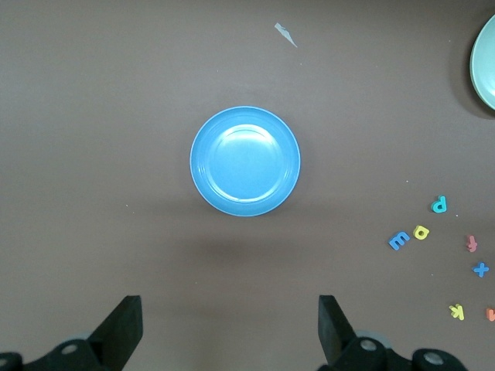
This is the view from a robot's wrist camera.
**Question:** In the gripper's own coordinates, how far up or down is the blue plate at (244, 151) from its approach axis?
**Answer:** Go 3.8 in up.

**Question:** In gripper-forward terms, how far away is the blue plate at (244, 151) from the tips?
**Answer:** Roughly 15.6 in ahead of the tips.

